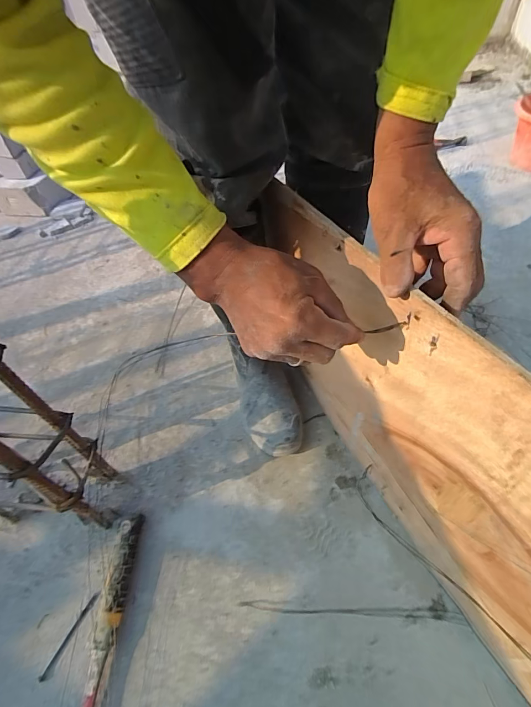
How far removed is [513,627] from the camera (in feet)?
1.133

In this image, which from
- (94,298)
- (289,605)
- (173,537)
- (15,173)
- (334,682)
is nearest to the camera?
(334,682)

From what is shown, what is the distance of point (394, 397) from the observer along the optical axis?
1.218 feet

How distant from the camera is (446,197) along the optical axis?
24.9 centimetres

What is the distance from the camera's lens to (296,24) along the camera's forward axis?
360 mm

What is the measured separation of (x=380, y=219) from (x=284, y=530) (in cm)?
45.6

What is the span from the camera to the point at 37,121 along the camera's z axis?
0.714ft

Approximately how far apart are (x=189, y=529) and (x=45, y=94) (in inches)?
21.28

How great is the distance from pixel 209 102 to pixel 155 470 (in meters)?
0.528

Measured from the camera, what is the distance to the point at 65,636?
0.480m

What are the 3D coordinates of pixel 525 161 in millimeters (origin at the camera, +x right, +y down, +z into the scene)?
(772, -570, 1057)

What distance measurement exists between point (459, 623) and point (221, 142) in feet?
1.983

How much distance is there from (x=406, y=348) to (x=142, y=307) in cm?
70.2

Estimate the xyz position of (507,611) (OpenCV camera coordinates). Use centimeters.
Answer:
(23.3, 24.9, 34.8)

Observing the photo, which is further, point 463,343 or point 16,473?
point 16,473

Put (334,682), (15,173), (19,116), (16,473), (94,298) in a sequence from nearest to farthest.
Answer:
(19,116) → (16,473) → (334,682) → (94,298) → (15,173)

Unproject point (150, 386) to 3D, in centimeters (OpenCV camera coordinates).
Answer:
(-22.9, 6.6, 71.5)

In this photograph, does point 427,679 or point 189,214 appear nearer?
point 189,214

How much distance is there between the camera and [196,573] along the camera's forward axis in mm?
511

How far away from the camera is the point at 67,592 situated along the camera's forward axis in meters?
0.513

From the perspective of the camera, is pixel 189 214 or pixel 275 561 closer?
pixel 189 214

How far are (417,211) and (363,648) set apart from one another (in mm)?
499

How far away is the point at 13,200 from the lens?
3.747 ft
